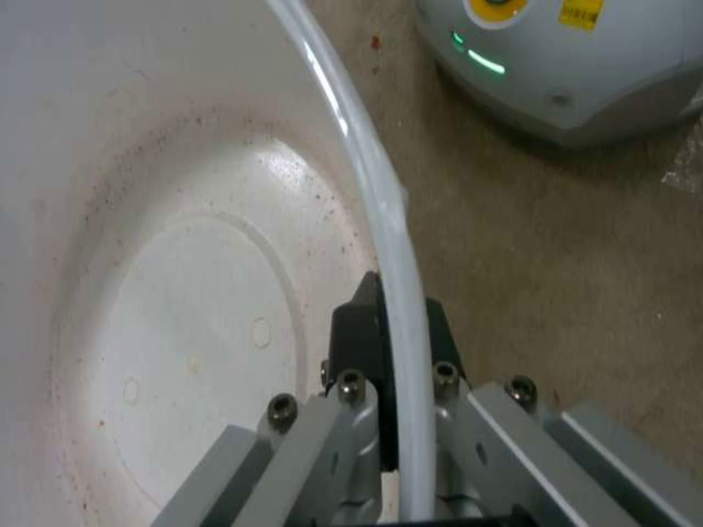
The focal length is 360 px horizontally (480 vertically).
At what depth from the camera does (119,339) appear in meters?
0.205

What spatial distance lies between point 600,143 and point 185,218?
0.589m

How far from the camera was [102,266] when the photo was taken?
20.8 centimetres

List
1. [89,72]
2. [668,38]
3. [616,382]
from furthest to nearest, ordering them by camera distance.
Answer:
[616,382] > [668,38] > [89,72]

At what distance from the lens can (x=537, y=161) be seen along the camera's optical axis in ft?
2.042

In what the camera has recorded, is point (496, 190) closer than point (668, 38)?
No

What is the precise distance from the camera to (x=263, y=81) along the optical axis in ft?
0.545

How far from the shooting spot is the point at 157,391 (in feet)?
0.647

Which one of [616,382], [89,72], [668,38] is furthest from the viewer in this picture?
[616,382]

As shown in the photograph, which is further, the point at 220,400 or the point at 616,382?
the point at 616,382

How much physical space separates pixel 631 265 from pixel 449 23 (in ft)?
1.322

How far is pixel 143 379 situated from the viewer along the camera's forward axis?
20.0cm

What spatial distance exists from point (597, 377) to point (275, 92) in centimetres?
62.3

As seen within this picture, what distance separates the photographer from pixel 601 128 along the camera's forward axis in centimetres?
49.4

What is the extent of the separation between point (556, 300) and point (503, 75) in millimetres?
300

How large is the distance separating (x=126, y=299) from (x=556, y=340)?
2.033 ft

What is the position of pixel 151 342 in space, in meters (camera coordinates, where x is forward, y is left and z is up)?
(0.201, 0.113, -0.034)

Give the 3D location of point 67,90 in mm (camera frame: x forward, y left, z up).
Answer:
(179, 145, 66)

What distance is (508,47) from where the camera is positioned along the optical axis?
1.478 ft

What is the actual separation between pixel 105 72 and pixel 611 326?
2.235 ft

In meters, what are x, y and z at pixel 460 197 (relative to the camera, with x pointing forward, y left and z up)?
(0.672, -0.205, 0.093)

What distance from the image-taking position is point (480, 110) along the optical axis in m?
0.665

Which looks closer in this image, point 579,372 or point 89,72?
point 89,72
